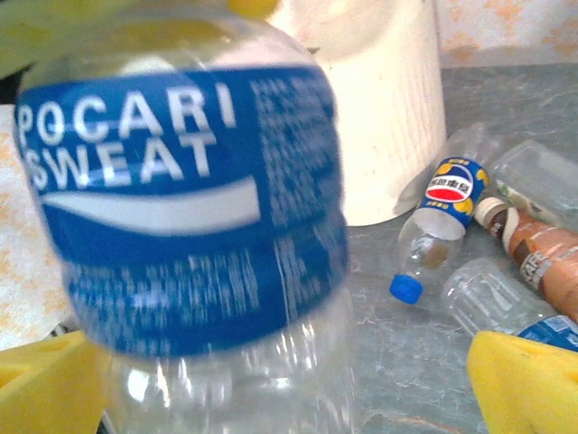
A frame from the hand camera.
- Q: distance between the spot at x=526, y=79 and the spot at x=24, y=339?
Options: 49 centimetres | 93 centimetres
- 93 centimetres
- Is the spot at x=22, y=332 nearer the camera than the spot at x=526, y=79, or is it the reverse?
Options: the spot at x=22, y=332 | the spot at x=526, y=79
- the spot at x=526, y=79
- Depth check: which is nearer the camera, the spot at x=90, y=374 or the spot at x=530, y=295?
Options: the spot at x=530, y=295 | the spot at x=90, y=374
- the spot at x=90, y=374
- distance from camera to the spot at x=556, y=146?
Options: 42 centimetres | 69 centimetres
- 42 centimetres
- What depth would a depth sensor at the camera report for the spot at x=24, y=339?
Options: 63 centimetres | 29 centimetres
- 63 centimetres
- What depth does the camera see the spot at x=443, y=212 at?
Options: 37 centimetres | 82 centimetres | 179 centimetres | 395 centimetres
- 37 centimetres
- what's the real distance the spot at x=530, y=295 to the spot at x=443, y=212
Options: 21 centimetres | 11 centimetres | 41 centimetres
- 11 centimetres
